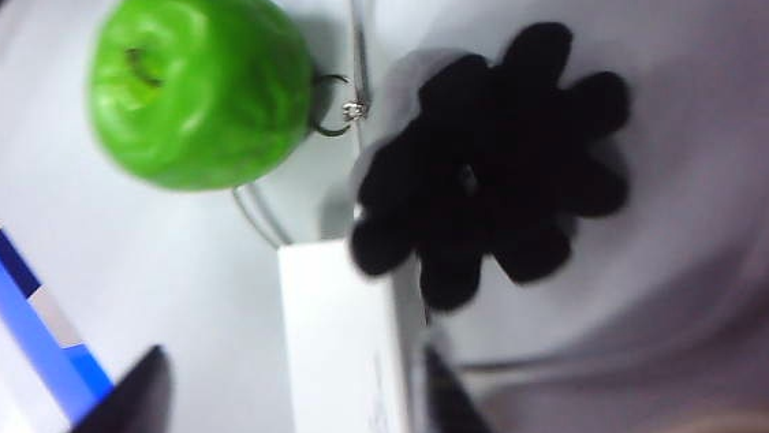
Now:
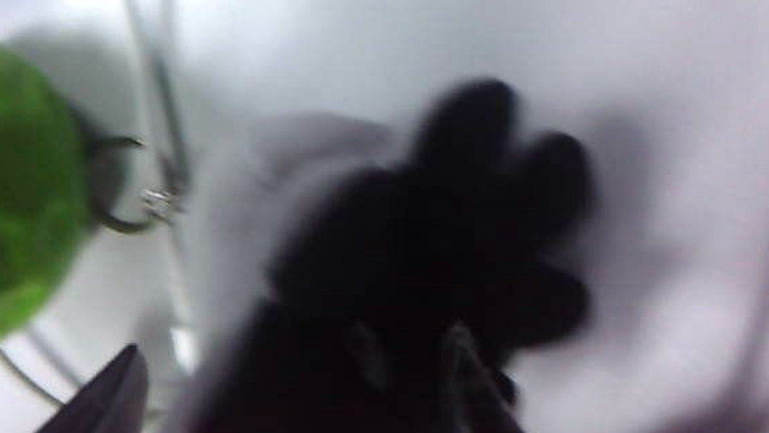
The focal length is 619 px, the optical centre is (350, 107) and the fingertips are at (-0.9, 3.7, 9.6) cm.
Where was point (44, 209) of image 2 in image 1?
[294, 96]
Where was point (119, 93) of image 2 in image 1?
[335, 49]
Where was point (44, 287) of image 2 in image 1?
[284, 144]
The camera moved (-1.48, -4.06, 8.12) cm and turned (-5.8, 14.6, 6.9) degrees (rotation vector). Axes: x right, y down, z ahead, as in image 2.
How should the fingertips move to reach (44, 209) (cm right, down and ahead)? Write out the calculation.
Match in image 1: (294, 96)
Lens distortion: small
Without the rotation = (294, 96) rotated by (5.8, -14.6, -6.9) degrees = (122, 48)
Shift in y = 48 - 209 = -161 px
Pixels from centre = 48 - 107 = -59 px
Depth = (focal length * move down - pixels from centre * move ahead) / shift = (619 * (-4.06) - (-59) * 8.12) / (-161) = (-2513.14 - (-479.08)) / (-161) = -2034.06 / (-161) = 12.6 cm
Right of the camera = (x - centre x) * depth / focal length = (44 - 350) * 12.6 / 619 = -6.2 cm
Down from the camera = (y - centre y) * depth / focal length = (209 - 107) * 12.6 / 619 = 2.1 cm
From the fingertips = (right, down, depth) - fingertips = (-6.2, 2.1, 12.6) - (-0.9, 3.7, 9.6) = (-5.3, -1.6, 3.0) cm
Between the fingers? no
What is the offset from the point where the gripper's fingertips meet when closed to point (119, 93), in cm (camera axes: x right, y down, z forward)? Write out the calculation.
Match in image 1: (335, 49)
Lens distortion: small
Without the rotation = (335, 49) rotated by (5.8, -14.6, -6.9) degrees = (160, -7)
Shift in y = -7 - 93 = -100 px
Pixels from centre = -7 - 107 = -114 px
Depth = (focal length * move down - pixels from centre * move ahead) / shift = (619 * (-4.06) - (-114) * 8.12) / (-100) = (-2513.14 - (-925.68)) / (-100) = -1587.46 / (-100) = 15.9 cm
Right of the camera = (x - centre x) * depth / focal length = (119 - 350) * 15.9 / 619 = -5.9 cm
Down from the camera = (y - centre y) * depth / focal length = (93 - 107) * 15.9 / 619 = -0.4 cm
From the fingertips = (right, down, depth) - fingertips = (-5.9, -0.4, 15.9) - (-0.9, 3.7, 9.6) = (-5.0, -4.1, 6.3) cm
Between the fingers? no
